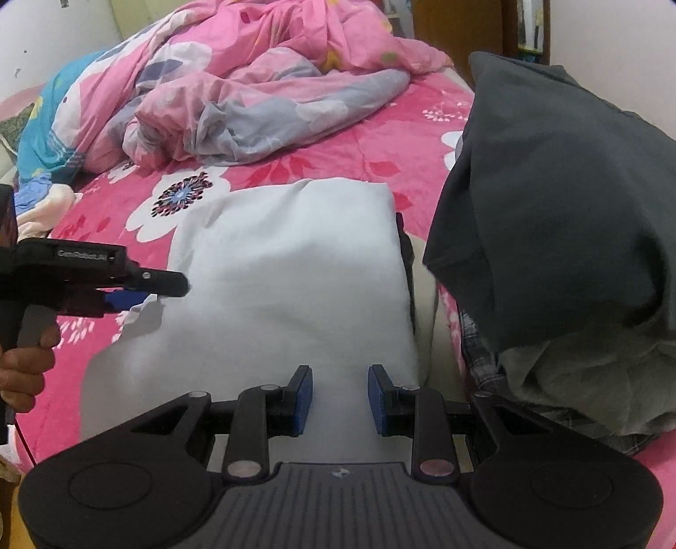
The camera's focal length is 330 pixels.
> Is the heaped dark grey garment at (562, 203) farther from the camera than the pink floral bedspread at (389, 155)? (yes/no)
no
> How far away from the viewer does the soft white cotton garment at (291, 273) sit?
220mm
> What is the direct line distance between the soft white cotton garment at (291, 273) and the heaped dark grey garment at (562, 203)?
172mm
